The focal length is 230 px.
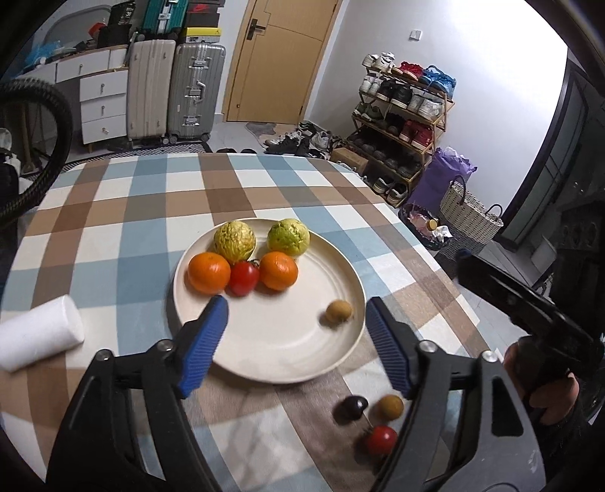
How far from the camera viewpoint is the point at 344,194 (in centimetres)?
46.6

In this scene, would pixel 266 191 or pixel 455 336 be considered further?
pixel 266 191

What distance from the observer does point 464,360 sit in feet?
0.201

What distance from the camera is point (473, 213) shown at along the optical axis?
0.806 meters

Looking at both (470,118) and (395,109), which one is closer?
(470,118)

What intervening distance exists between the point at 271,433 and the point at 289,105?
256.1cm

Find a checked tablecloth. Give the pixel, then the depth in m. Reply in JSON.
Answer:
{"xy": [125, 211], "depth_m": 0.266}

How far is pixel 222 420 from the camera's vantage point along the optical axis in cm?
13.6

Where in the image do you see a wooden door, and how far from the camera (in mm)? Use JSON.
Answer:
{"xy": [281, 61], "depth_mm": 1757}

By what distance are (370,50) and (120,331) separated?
2359mm

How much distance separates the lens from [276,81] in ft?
6.282

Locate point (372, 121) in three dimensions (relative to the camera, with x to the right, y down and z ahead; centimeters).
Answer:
(54.5, -83.3, 146.9)

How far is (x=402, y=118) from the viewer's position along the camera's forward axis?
134.5cm

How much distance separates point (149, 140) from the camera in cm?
128.4

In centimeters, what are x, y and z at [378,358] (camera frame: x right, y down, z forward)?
(8.9, 13.2, 21.5)

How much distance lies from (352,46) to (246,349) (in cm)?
247.9

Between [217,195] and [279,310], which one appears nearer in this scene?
[279,310]

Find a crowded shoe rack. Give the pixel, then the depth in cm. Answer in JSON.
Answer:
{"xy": [402, 113], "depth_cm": 134.2}

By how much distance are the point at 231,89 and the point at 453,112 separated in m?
1.844

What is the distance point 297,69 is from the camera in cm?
189.7
